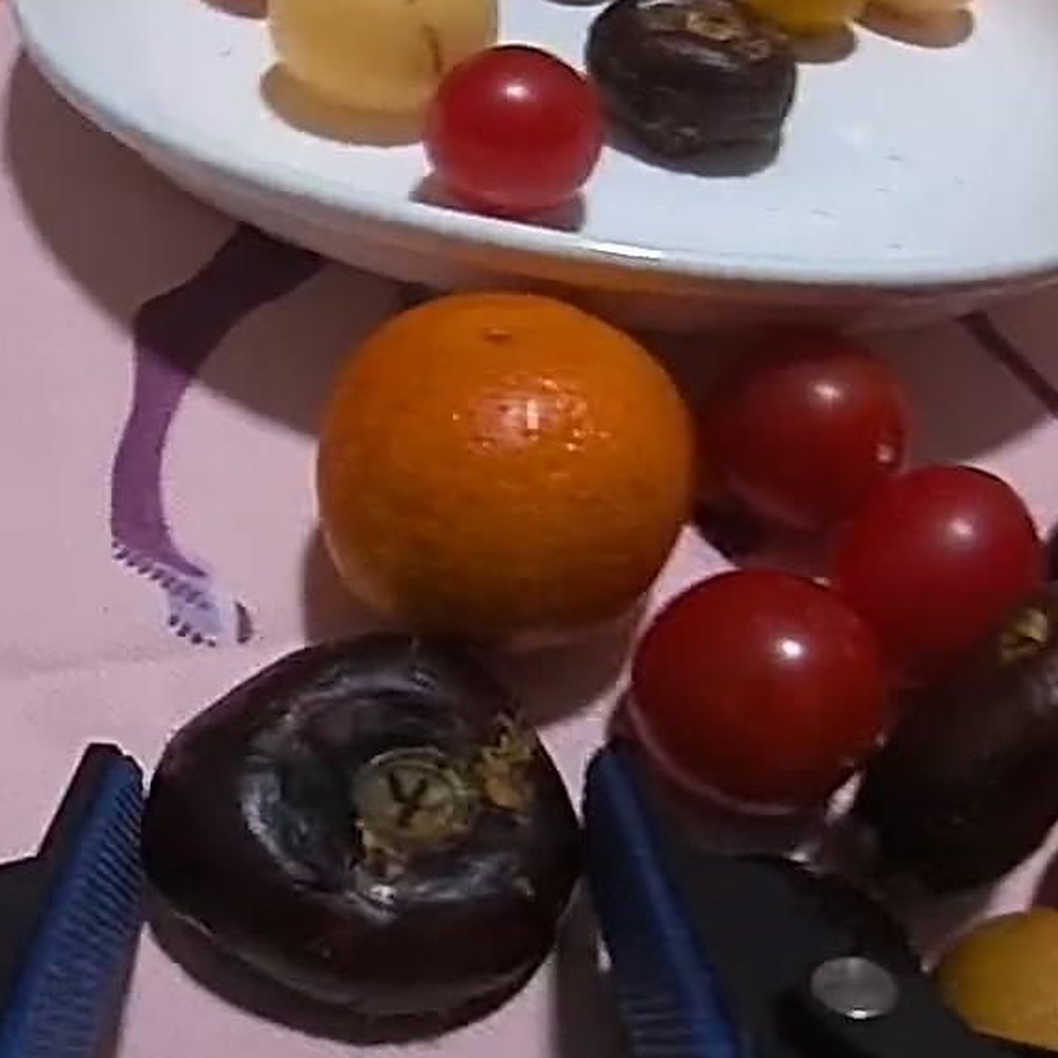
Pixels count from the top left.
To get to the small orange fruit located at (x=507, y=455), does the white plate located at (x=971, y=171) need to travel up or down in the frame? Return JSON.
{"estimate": "down"}
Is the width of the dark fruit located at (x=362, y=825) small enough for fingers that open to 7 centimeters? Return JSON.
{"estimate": true}
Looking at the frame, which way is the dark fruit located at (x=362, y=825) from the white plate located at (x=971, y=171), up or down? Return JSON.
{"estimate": "down"}
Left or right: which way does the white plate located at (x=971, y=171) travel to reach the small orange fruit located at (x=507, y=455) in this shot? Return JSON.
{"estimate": "left"}
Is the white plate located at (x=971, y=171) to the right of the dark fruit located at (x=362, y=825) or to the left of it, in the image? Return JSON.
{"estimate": "right"}
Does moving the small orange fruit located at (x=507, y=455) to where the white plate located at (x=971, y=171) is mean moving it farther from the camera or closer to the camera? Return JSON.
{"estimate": "farther"}
